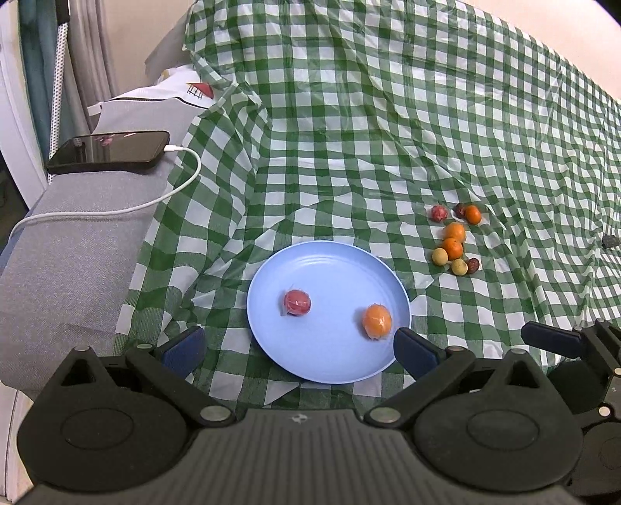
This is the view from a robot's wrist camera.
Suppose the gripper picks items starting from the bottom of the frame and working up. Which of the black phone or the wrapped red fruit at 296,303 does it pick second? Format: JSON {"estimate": "the black phone"}
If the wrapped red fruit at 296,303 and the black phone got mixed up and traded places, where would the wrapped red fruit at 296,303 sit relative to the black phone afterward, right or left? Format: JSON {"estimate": "left"}
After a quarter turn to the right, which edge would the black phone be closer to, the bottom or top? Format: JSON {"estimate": "top"}
